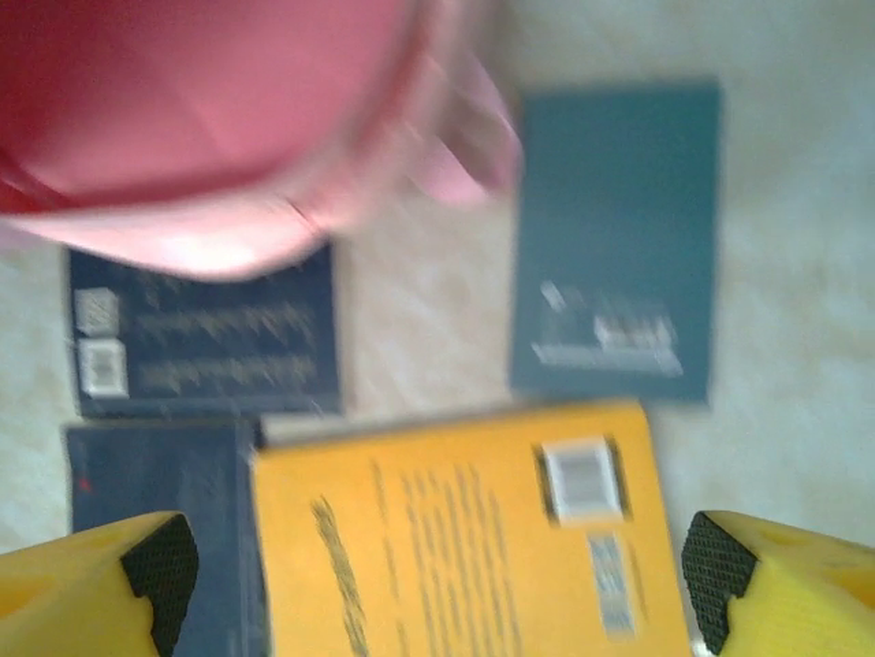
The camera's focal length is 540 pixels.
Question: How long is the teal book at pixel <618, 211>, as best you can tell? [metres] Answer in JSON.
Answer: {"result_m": 0.151}

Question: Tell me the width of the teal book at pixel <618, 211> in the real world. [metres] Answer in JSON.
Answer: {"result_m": 0.091}

